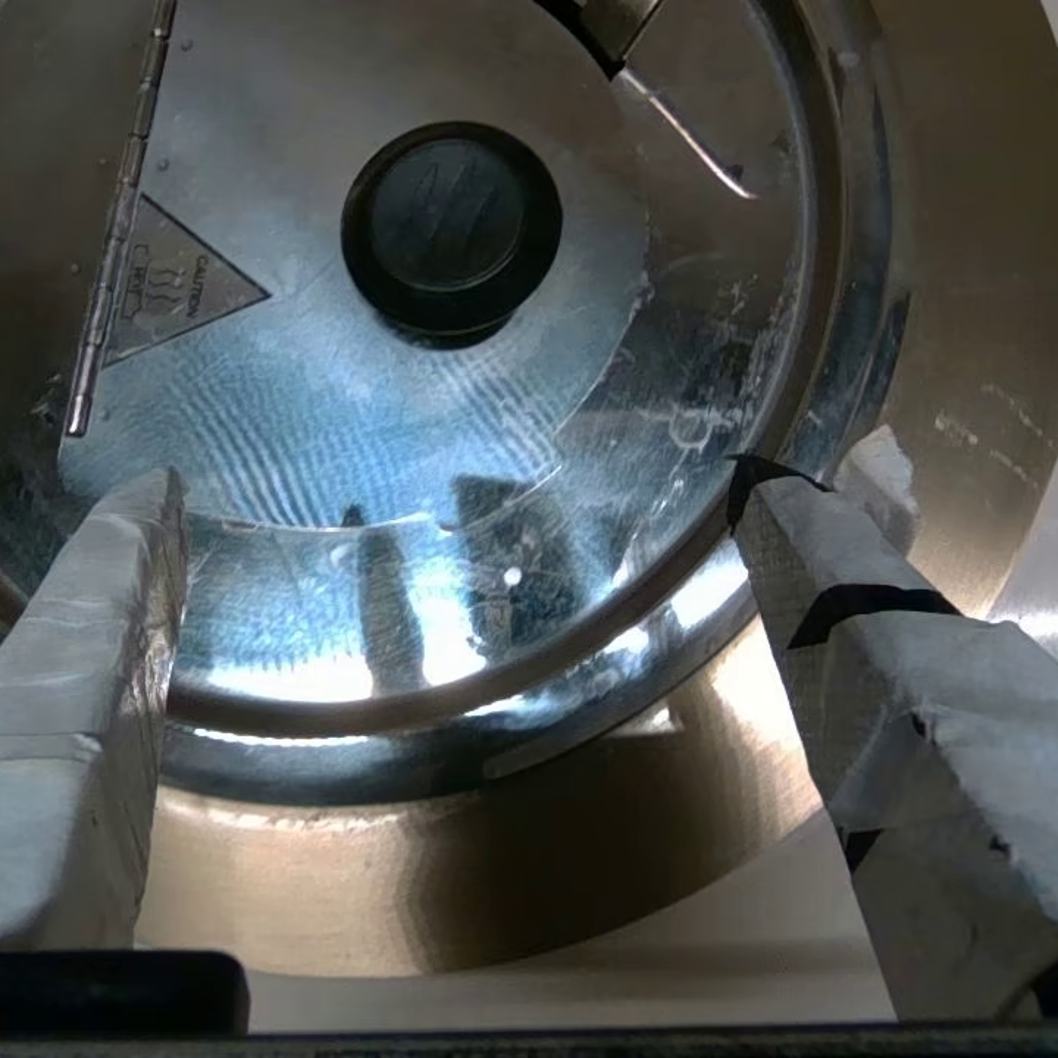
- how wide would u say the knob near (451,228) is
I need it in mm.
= 42
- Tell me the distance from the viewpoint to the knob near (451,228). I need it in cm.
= 18.7
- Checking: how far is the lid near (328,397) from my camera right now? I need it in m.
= 0.203
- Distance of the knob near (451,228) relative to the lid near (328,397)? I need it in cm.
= 4.3
